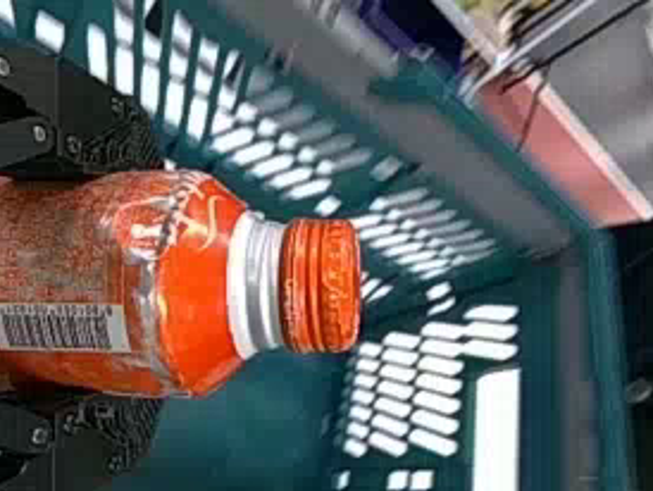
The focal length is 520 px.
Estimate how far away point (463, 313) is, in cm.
37.8
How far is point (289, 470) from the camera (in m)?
0.416
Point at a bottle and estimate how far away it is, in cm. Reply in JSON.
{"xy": [110, 284], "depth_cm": 13.6}
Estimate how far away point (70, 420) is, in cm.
13.3
